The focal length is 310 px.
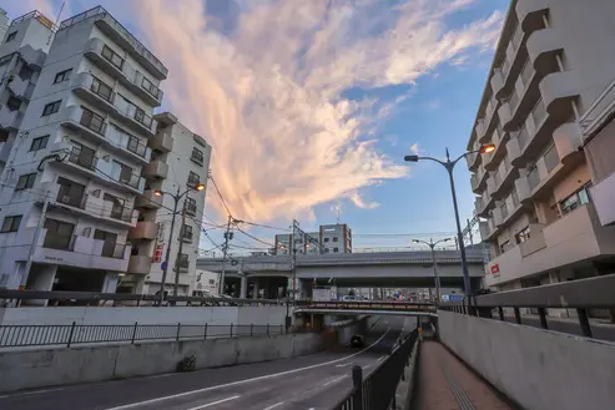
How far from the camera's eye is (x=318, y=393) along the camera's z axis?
13.3 metres

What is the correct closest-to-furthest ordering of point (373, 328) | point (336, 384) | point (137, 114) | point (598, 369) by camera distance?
point (598, 369) → point (336, 384) → point (137, 114) → point (373, 328)

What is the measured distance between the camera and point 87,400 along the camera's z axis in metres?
9.87

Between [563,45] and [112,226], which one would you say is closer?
[563,45]

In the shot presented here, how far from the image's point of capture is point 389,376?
5.73 m

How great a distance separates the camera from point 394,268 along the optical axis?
148 feet

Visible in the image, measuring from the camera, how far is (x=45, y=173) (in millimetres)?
23400

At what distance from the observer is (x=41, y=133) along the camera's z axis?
25187 mm

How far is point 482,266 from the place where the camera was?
42221mm

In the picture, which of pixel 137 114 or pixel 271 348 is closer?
pixel 271 348

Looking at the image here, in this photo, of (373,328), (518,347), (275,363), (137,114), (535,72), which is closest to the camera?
(518,347)

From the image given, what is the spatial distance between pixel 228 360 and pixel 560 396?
19.5 metres

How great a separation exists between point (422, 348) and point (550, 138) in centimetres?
1818

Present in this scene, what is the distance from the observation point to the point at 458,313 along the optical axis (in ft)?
57.4

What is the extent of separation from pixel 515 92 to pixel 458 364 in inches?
749

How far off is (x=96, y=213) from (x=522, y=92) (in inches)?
1322

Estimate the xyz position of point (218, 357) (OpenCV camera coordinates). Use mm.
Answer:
(-5573, 9453, 19882)

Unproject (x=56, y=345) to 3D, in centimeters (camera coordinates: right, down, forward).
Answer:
(-1133, 633, 1417)

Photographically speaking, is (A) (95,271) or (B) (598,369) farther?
(A) (95,271)

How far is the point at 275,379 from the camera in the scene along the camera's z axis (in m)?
16.3

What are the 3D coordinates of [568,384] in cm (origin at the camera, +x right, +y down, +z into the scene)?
(362, 250, 458)

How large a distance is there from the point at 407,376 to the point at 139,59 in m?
35.6

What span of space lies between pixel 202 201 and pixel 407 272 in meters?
29.4
